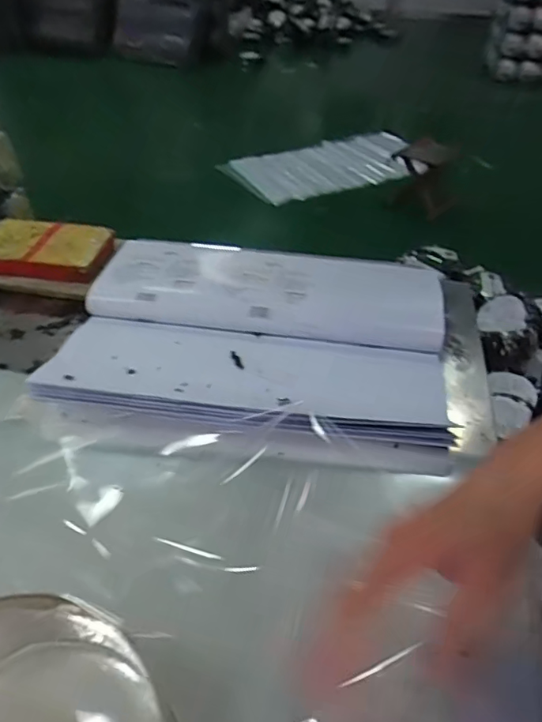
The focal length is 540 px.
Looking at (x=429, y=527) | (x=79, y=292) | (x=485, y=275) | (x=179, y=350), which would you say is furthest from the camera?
(x=485, y=275)

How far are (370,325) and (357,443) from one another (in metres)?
0.207

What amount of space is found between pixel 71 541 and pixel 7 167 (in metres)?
1.521

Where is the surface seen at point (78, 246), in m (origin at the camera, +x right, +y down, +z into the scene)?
(-0.290, -0.172, 0.811)

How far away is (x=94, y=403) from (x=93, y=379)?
1.56 inches

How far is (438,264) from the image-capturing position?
201.3cm

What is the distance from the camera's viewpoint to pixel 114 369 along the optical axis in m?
0.652

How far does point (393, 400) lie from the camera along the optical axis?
2.234ft

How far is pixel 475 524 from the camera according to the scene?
0.963 feet

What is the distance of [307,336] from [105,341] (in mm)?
268

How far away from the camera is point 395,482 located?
59.5cm

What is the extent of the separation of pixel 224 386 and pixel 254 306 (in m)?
0.149

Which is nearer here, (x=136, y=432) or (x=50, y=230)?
(x=136, y=432)

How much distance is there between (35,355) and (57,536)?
9.74 inches

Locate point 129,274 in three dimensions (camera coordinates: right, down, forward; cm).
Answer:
(-20.7, -12.7, 78.8)

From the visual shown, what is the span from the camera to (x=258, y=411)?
0.589 metres

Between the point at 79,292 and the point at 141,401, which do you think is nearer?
the point at 141,401

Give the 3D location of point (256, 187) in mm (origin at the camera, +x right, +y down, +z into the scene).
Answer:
(-73, -866, 2689)

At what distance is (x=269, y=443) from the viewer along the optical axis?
1.963ft

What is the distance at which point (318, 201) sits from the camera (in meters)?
2.798

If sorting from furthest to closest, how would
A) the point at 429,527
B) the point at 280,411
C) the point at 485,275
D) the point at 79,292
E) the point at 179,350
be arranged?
the point at 485,275
the point at 79,292
the point at 179,350
the point at 280,411
the point at 429,527

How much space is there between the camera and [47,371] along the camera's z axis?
24.62 inches
